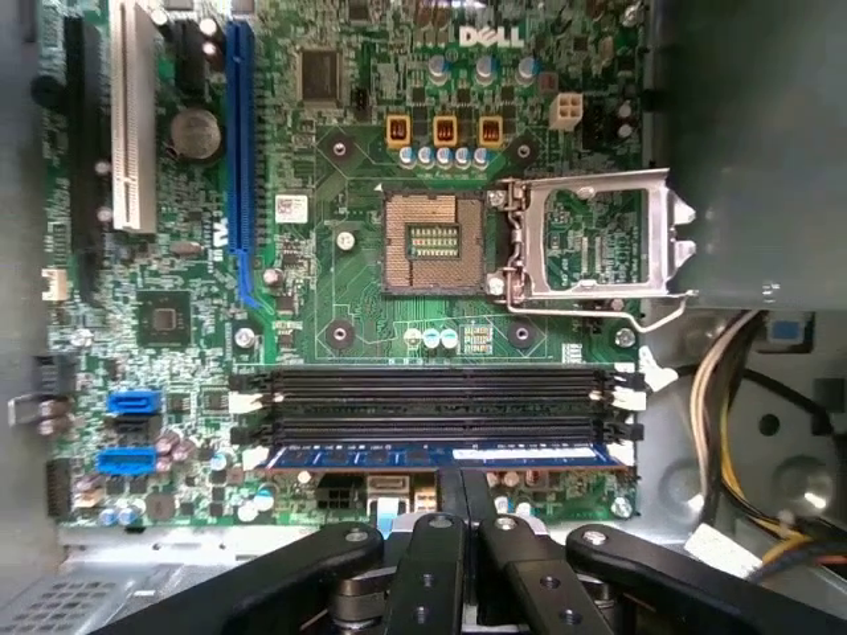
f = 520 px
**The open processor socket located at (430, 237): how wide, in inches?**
It's about 1.5 inches across.

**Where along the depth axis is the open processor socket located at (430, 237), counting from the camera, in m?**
Its depth is about 0.213 meters.

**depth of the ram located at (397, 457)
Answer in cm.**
The ram located at (397, 457) sits about 20.2 centimeters away.

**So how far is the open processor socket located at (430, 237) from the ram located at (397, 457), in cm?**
They're about 8.8 centimeters apart.

